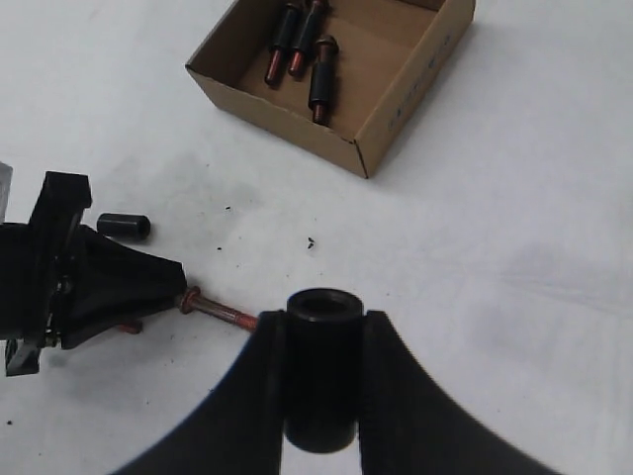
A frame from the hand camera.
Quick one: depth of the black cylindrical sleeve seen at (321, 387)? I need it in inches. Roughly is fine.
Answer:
about 4 inches
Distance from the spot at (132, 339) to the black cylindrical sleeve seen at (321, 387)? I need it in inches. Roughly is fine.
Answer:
about 11 inches
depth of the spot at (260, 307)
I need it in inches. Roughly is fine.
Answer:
about 13 inches
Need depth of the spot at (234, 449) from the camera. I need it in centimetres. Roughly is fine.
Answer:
about 6 centimetres
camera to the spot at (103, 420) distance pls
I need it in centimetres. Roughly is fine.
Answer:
about 32 centimetres
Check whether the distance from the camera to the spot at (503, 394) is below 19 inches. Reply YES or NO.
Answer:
YES
